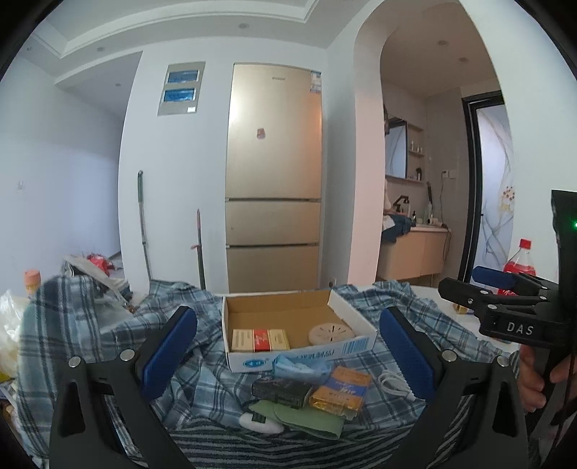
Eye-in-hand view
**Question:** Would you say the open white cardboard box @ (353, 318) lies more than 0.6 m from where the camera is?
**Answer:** no

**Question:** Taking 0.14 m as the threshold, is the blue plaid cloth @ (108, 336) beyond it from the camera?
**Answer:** yes

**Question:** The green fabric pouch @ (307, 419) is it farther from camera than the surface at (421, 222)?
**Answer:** no

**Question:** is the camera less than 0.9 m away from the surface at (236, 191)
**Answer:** no

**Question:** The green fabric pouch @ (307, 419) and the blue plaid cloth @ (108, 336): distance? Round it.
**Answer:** 0.3 m

